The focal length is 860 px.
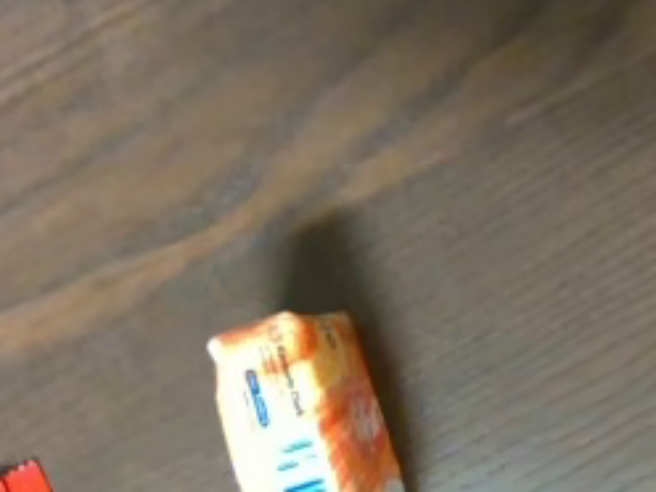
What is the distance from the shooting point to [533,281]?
0.806 feet

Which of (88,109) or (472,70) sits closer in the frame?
(472,70)

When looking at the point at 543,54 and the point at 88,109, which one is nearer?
the point at 543,54

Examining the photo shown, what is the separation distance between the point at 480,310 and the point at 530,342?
18 mm

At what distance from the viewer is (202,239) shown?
10.83 inches

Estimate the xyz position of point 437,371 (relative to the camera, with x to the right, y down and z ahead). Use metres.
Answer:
(0.033, 0.037, 0.251)

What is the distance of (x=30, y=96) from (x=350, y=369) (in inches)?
5.49

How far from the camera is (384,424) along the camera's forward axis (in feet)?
0.83

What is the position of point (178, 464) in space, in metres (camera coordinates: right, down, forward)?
(-0.044, 0.067, 0.271)

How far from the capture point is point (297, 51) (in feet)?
0.89

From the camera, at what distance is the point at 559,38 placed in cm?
24.9

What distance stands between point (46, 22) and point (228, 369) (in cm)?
14.2

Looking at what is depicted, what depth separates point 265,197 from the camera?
270 mm

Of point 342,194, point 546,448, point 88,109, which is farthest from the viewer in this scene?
point 88,109

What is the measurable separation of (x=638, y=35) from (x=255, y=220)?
0.13 meters

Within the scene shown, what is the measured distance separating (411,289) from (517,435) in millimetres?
53

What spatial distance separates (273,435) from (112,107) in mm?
128

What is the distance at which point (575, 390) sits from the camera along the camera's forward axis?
0.24 meters

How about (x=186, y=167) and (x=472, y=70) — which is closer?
(x=472, y=70)

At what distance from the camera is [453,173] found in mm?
255

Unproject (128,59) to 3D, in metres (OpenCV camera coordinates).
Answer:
(-0.060, -0.057, 0.286)

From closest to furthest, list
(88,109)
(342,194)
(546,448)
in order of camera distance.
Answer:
(546,448), (342,194), (88,109)

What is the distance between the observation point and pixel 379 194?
26.1 centimetres
